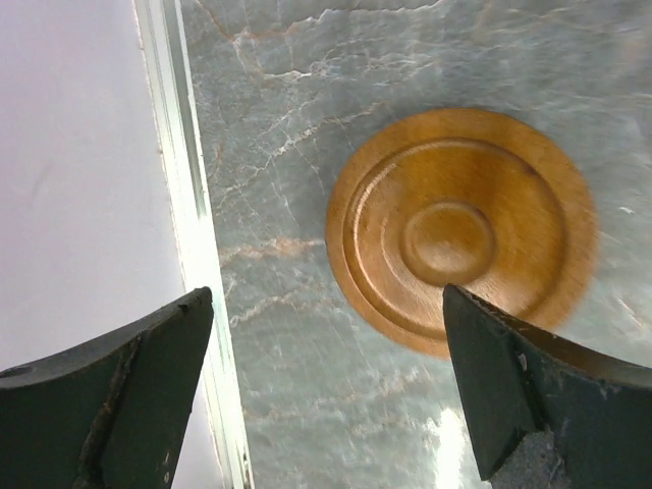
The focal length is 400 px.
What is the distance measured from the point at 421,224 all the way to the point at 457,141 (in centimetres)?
3.8

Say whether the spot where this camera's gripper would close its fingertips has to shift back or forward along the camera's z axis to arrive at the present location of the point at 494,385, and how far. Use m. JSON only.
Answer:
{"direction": "back", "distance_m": 0.047}

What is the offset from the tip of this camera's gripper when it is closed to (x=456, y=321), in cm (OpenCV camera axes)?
(4.4, 0.6, -1.7)

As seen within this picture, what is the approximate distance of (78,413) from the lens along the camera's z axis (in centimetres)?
7.1

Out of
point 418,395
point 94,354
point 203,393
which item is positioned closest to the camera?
point 94,354

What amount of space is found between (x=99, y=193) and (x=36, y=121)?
47 millimetres

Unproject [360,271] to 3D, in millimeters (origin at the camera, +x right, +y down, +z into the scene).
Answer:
(13, 12, 188)

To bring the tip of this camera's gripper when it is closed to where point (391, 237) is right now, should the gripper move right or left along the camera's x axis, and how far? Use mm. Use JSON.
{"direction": "right", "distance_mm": 29}

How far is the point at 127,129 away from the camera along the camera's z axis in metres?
0.234

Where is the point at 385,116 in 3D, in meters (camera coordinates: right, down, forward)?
(0.023, -0.055, 0.170)

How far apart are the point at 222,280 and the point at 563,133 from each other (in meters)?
0.187

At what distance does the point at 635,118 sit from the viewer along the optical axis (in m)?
0.137

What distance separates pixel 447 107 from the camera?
15.9 centimetres

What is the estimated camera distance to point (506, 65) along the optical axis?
0.147 metres

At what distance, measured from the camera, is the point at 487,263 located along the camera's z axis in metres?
0.167

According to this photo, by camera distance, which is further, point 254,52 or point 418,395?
point 418,395

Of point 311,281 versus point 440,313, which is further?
point 311,281

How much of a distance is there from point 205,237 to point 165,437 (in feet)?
0.462

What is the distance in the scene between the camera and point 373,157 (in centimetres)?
16.6

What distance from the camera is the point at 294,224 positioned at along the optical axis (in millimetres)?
205

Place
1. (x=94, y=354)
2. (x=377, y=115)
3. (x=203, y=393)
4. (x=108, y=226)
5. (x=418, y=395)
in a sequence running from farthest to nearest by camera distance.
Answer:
(x=203, y=393) → (x=108, y=226) → (x=418, y=395) → (x=377, y=115) → (x=94, y=354)

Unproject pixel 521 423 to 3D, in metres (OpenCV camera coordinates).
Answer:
(0.042, 0.040, 0.088)

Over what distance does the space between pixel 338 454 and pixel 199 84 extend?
0.228 m

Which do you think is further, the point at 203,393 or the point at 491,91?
the point at 203,393

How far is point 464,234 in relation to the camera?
6.58 inches

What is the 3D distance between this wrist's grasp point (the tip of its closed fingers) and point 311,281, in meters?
0.064

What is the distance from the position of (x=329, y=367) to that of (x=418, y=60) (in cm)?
16.3
